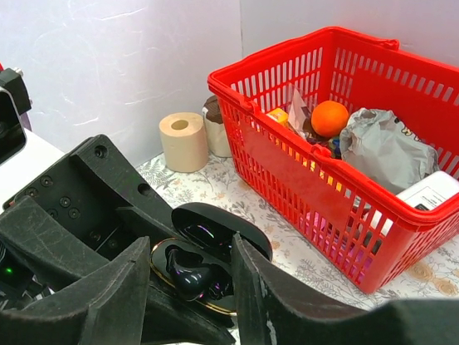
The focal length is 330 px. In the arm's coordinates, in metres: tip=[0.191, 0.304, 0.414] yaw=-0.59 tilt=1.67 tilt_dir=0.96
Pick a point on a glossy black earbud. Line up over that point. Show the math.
Glossy black earbud: at (197, 279)
Where the gripper would land: (193, 256)
Offset right in the image ≈ 0.003 m
Offset up in the image ≈ -0.016 m
Image right, in the arm's axes = (cos(yaw), sin(yaw)) = (cos(-0.59), sin(-0.59)) = (0.831, -0.556)
Image up, in the arm's axes = (-sin(yaw), cos(yaw)) = (0.556, 0.831)
Move = offset right * image right + offset up * image up = 0.003 * (0.831, -0.556) + (-0.016) * (0.556, 0.831) = (-0.006, -0.015) m
Goal = tip + move = (0.191, 0.304) + (-0.006, -0.015) = (0.185, 0.289) m
Length of the move = sqrt((-0.006)^2 + (-0.015)^2) = 0.016 m
Lined up to begin with (within 0.02 m)? 0.016 < 0.02, so yes
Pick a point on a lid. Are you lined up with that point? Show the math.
Lid: at (207, 225)
Where the gripper would land: (193, 256)
Offset right in the image ≈ 0.009 m
Offset up in the image ≈ 0.007 m
Image right, in the arm's axes = (cos(yaw), sin(yaw)) = (cos(-0.59), sin(-0.59)) = (0.831, -0.556)
Image up, in the arm's axes = (-sin(yaw), cos(yaw)) = (0.556, 0.831)
Move = offset right * image right + offset up * image up = 0.009 * (0.831, -0.556) + 0.007 * (0.556, 0.831) = (0.011, 0.001) m
Goal = tip + move = (0.191, 0.304) + (0.011, 0.001) = (0.202, 0.305) m
Length of the move = sqrt(0.011^2 + 0.001^2) = 0.011 m
Lined up (within 0.02 m)? 0.011 < 0.02, so yes
